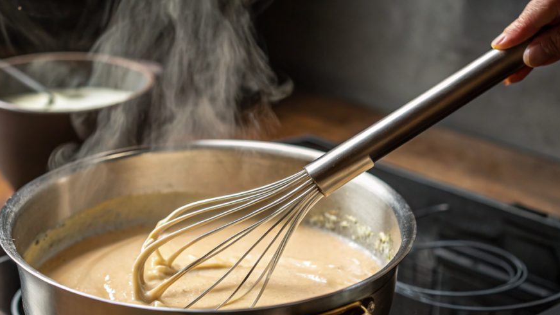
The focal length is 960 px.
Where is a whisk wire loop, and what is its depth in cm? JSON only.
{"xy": [280, 207], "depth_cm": 56.7}
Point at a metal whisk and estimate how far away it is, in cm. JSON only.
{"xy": [311, 183], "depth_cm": 54.9}
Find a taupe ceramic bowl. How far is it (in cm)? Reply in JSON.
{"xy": [44, 128], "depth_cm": 73.0}
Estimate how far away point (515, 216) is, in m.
0.756
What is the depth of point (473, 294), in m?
0.658
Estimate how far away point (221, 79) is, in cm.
79.7
